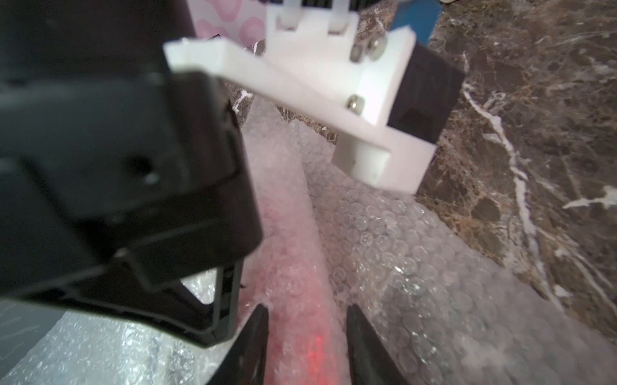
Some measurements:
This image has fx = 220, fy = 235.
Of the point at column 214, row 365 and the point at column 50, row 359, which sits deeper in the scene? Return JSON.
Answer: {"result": "point at column 50, row 359"}
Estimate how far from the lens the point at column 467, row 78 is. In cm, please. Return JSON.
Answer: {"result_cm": 19.9}
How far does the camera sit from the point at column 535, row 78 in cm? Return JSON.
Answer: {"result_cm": 17.9}
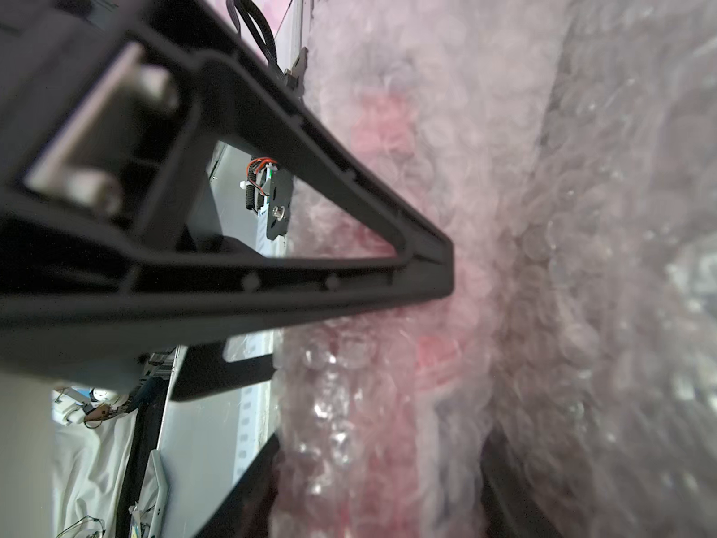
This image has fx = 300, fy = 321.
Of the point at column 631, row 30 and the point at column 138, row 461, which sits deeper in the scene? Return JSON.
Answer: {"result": "point at column 138, row 461"}
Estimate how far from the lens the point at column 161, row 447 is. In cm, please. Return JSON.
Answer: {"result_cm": 53.0}
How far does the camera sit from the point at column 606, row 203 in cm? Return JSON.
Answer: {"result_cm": 6.8}
